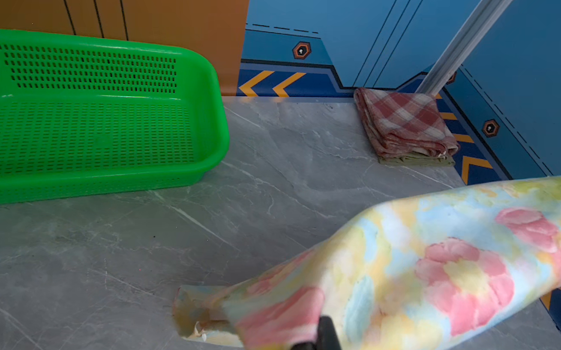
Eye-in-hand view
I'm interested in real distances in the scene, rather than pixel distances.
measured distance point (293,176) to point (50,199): 38.3 centimetres
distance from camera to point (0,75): 51.2 centimetres
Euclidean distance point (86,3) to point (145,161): 24.2 centimetres
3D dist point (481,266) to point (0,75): 68.3 centimetres
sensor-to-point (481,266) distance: 12.5 centimetres
